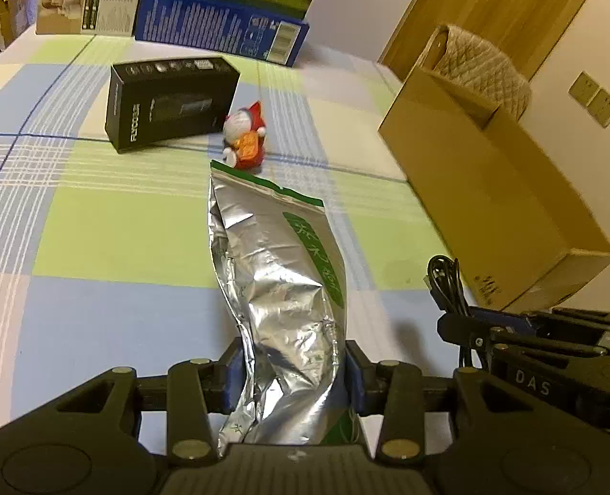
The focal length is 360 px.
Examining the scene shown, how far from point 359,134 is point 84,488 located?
530mm

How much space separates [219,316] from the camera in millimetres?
253

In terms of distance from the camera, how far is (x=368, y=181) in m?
0.443

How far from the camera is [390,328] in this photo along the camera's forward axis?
30.6cm

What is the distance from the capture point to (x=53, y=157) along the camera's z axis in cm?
28.1

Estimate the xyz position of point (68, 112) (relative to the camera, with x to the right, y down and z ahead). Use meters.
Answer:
(-0.268, -0.158, 0.323)

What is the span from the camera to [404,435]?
2.53 inches

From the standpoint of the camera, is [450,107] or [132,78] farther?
[450,107]

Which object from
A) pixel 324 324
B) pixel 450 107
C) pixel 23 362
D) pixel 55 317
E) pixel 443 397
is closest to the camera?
pixel 443 397

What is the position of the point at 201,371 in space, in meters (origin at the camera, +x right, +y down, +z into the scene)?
(-0.031, 0.037, 0.100)

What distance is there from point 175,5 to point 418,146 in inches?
16.87

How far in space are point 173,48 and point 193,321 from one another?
0.471 meters

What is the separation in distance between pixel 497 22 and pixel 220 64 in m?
0.825

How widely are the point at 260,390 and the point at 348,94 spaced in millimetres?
580

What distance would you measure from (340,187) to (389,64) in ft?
1.915

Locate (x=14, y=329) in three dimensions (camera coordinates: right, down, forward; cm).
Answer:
(-19.6, 5.4, 17.9)

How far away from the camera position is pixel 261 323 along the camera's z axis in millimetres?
135

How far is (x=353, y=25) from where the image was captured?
0.926m

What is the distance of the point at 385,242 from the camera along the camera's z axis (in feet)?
1.247

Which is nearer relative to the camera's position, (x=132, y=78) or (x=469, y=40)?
(x=132, y=78)

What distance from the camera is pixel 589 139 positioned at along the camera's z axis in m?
0.723

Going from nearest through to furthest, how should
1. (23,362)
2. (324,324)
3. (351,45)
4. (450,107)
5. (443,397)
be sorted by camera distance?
1. (443,397)
2. (324,324)
3. (23,362)
4. (450,107)
5. (351,45)

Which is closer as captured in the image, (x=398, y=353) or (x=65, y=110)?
(x=398, y=353)
